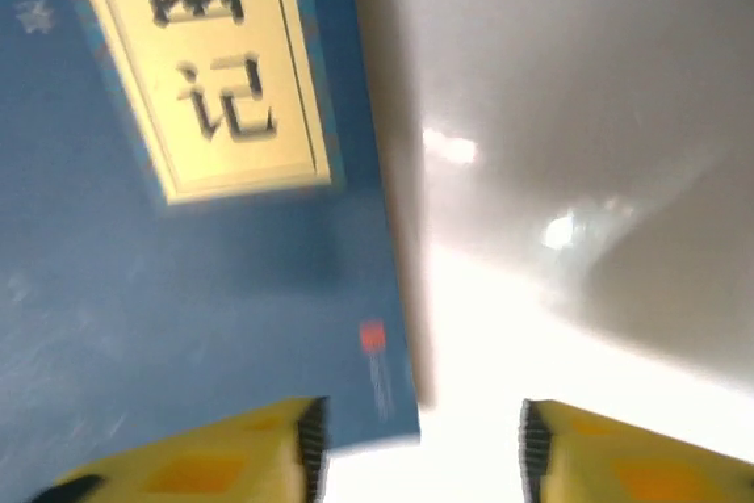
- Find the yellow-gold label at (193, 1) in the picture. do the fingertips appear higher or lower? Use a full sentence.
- In the picture, the fingertips appear lower than the yellow-gold label at (193, 1).
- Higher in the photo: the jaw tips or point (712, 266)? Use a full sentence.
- In the photo, point (712, 266) appears higher than the jaw tips.
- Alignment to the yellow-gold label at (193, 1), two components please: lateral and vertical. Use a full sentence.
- In the wrist camera view, aligning the jaws with the yellow-gold label at (193, 1) takes a move of 40 millimetres left and 69 millimetres up.
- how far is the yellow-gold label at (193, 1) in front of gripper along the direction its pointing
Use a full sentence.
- Looking down the gripper's axis, the fingertips are behind the yellow-gold label at (193, 1) by 26 millimetres.
